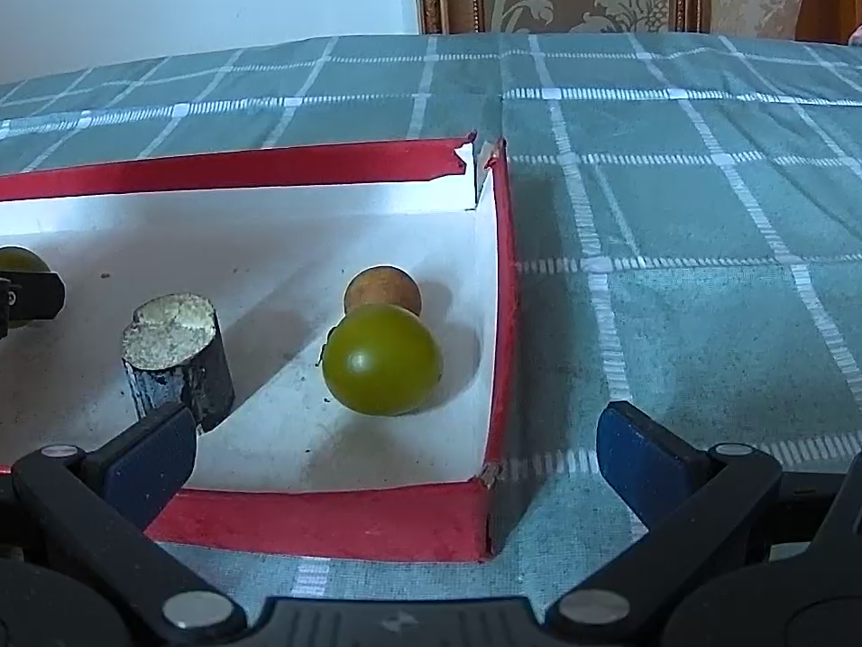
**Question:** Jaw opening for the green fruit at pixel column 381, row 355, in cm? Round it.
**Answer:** 3

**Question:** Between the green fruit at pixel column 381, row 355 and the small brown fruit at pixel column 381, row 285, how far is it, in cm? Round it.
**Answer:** 4

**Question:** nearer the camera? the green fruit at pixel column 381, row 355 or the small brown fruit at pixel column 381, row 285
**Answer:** green fruit

